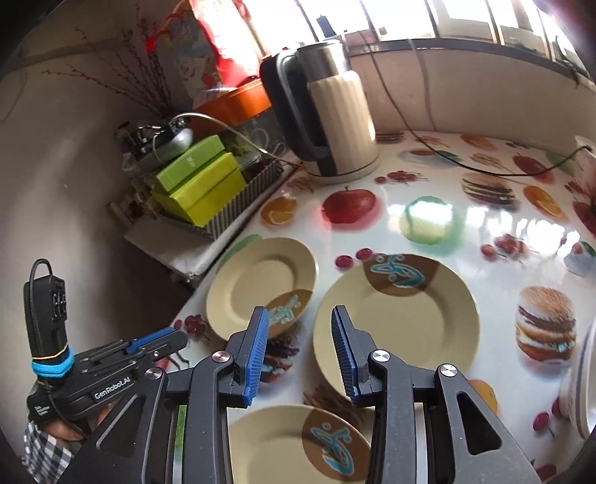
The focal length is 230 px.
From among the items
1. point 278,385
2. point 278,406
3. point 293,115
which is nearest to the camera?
point 278,406

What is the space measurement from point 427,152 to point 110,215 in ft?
3.55

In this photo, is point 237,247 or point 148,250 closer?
point 237,247

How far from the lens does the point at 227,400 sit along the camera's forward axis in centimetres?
6.5

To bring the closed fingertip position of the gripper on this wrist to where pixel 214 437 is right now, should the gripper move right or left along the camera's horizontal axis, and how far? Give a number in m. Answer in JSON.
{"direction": "left", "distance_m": 0.022}

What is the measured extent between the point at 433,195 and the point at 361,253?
0.14 metres

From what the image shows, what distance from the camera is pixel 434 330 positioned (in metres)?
0.16

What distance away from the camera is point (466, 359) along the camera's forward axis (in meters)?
0.13

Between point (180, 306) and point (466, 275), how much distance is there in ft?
3.82

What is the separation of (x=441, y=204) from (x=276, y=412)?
11.98 inches

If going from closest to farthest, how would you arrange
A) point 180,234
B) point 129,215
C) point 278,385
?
1. point 278,385
2. point 180,234
3. point 129,215

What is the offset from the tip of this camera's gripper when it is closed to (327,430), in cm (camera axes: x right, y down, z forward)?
(2.3, 10.2, 1.0)

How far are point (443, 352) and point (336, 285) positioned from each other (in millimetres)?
120

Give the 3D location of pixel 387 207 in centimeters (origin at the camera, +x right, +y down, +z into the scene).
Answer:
(12.2, -6.2, 29.1)

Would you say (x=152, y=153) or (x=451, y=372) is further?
(x=152, y=153)

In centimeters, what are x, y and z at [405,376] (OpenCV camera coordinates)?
(3.7, 4.2, 6.3)

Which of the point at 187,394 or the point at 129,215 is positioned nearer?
the point at 187,394

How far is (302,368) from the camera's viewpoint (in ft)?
0.64

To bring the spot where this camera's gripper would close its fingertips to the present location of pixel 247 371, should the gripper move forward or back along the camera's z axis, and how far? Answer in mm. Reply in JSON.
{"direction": "back", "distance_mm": 56}

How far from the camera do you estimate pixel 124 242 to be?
78.5cm

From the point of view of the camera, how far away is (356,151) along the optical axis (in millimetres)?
330

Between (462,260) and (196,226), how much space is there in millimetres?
415

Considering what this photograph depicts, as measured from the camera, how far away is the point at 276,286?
26.1 cm

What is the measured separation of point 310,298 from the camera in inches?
8.66

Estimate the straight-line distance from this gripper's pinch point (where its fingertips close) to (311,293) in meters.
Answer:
0.10

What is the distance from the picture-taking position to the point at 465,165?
287 millimetres

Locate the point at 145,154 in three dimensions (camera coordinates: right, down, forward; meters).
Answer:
(-0.318, -0.207, 0.371)
